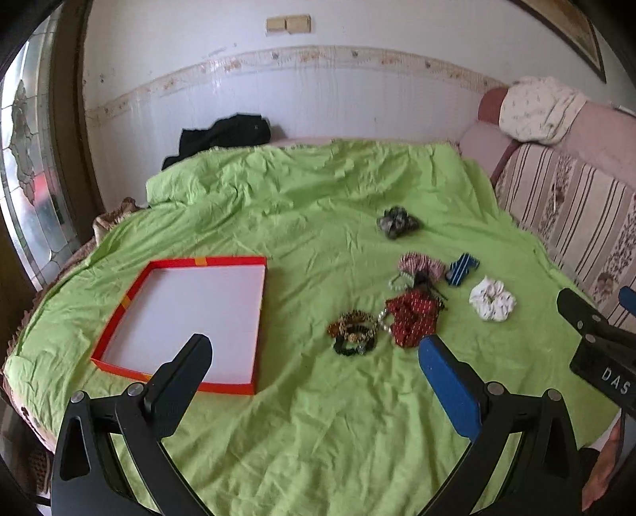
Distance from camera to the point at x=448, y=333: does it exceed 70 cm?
No.
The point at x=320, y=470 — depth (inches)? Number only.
7.2
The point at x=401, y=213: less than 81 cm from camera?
Yes.
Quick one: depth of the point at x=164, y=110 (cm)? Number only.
74.8
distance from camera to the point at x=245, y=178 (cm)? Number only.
64.6
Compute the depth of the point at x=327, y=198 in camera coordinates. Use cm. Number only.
64.5
